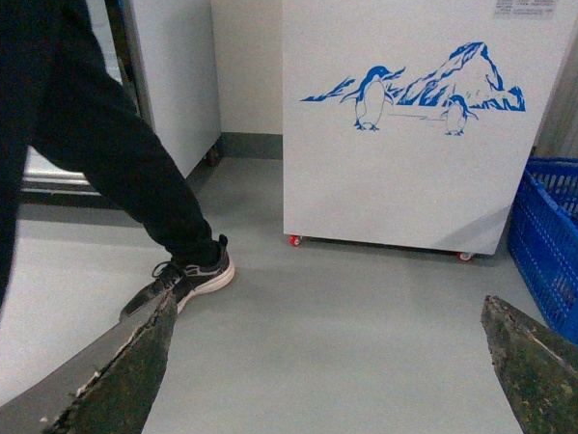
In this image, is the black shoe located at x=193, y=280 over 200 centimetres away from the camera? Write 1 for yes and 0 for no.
0
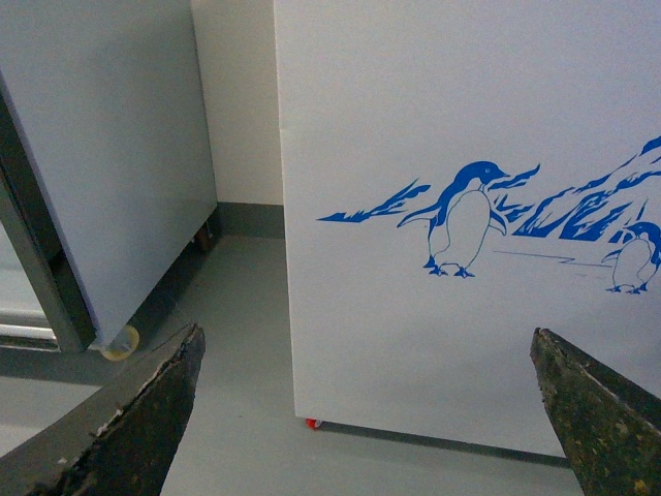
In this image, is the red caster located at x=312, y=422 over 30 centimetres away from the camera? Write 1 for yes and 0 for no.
1
